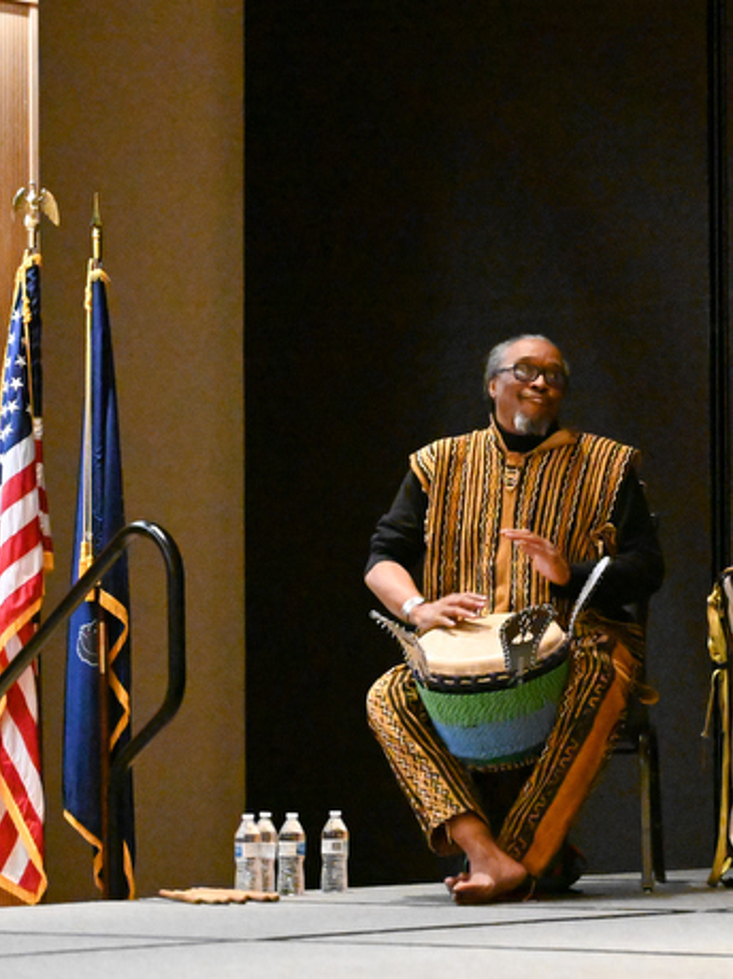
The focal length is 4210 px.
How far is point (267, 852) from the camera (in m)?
10.625
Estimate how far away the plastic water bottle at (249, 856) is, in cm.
1058.6
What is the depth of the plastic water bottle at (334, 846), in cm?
1202.3
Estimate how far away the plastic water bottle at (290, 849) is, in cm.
1157.8
